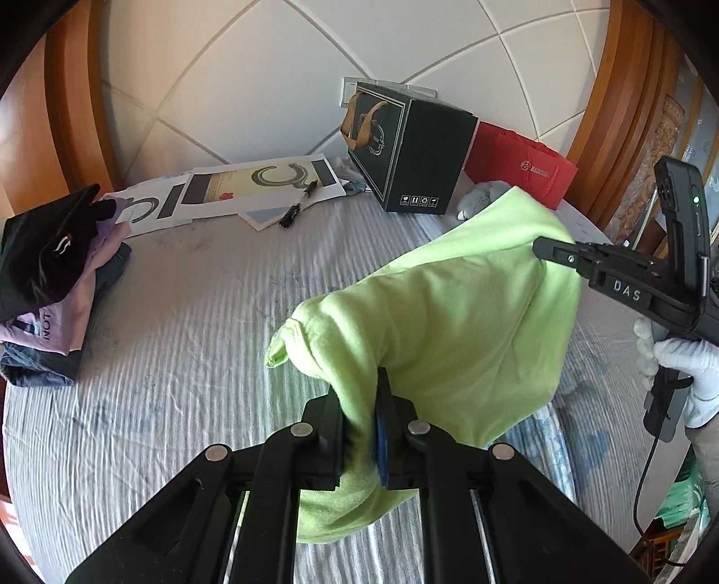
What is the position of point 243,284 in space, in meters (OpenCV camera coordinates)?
(-0.135, -0.027, 0.308)

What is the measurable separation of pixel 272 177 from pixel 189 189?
16.1 centimetres

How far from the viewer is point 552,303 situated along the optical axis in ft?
0.588

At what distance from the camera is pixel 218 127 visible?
53.1 centimetres

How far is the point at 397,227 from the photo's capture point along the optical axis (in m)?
0.408

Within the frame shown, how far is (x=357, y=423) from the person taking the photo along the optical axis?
9.2 centimetres

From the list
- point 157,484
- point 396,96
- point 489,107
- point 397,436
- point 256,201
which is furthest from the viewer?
point 489,107

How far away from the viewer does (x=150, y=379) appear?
0.723 feet

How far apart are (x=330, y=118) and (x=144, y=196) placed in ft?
1.601

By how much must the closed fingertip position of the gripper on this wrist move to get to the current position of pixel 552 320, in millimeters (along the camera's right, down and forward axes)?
(153, -24, 49)

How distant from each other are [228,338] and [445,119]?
383 millimetres

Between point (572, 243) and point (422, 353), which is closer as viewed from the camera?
point (422, 353)

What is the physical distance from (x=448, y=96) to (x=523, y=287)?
2.362 ft

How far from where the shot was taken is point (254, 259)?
0.335 m

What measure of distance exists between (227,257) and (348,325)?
29.0 centimetres

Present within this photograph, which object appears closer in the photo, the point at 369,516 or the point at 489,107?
the point at 369,516

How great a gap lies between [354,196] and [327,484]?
1.479 feet

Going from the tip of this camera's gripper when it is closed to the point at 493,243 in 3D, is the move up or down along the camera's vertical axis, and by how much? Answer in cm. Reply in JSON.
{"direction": "up", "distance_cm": 8.6}

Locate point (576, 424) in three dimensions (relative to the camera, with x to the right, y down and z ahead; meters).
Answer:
(0.269, 0.144, 0.239)

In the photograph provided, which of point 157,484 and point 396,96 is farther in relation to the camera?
point 396,96

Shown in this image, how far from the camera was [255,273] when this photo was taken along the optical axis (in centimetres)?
32.1

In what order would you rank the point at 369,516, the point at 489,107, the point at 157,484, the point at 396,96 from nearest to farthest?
1. the point at 369,516
2. the point at 157,484
3. the point at 396,96
4. the point at 489,107

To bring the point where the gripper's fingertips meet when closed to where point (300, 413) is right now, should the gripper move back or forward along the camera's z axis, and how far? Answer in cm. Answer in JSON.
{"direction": "forward", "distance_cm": 9.9}

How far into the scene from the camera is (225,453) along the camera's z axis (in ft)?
0.213

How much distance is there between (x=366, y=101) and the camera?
39.5 cm

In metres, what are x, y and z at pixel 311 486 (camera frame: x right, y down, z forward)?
(-0.013, 0.051, 0.066)

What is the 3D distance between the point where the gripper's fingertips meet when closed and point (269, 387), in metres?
0.142
